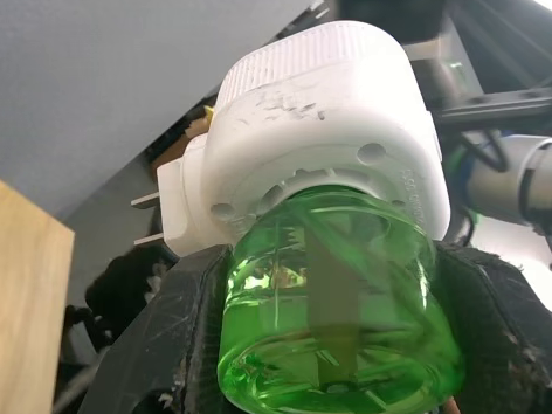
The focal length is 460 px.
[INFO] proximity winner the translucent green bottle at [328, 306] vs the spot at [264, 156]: the translucent green bottle at [328, 306]
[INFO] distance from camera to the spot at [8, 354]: 30 cm
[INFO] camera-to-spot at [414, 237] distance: 8 cm
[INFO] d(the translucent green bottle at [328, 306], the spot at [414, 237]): 2 cm
